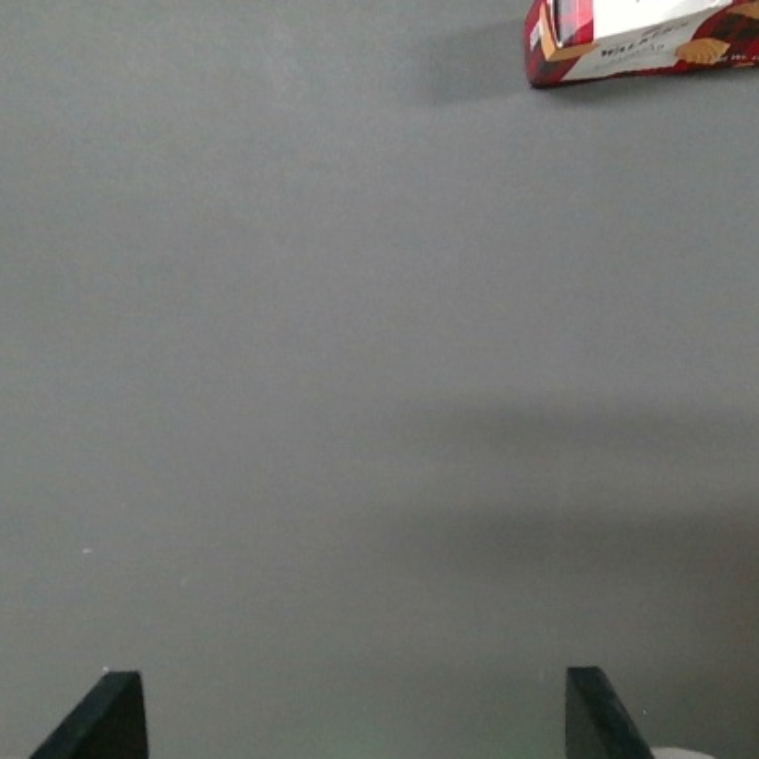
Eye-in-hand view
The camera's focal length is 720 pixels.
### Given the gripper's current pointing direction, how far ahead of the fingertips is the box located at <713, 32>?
Approximately 29.8 centimetres.

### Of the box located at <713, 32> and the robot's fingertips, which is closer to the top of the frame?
The box located at <713, 32>.

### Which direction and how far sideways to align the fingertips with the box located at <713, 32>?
19.4 centimetres to the right.

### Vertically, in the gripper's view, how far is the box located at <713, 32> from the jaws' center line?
24.7 centimetres up.

